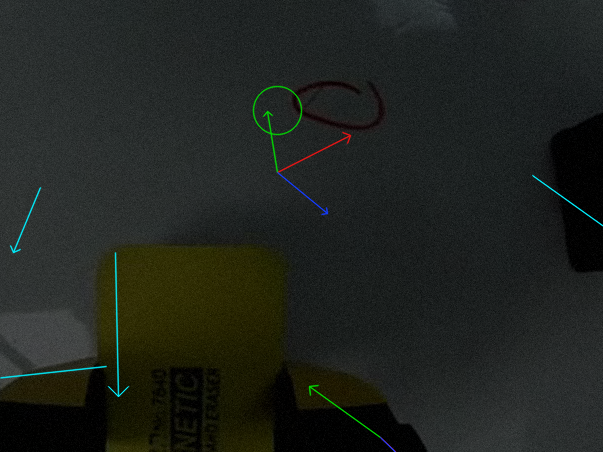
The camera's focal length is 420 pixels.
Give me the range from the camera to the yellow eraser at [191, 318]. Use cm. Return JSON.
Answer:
{"answer_cm": 9.5}
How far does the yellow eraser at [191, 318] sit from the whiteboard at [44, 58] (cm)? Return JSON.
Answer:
{"answer_cm": 13.4}
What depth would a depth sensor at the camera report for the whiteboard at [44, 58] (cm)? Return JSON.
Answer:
{"answer_cm": 14.4}
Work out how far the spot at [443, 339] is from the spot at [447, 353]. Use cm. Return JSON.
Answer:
{"answer_cm": 0.7}
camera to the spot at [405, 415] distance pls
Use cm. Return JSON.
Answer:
{"answer_cm": 16.2}
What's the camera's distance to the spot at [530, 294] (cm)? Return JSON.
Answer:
{"answer_cm": 17.9}
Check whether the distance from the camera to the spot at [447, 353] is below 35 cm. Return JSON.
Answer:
{"answer": true}
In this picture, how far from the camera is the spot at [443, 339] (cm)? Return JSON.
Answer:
{"answer_cm": 16.7}
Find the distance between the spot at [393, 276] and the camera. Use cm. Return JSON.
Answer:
{"answer_cm": 16.5}
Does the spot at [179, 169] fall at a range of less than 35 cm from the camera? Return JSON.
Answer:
{"answer": true}
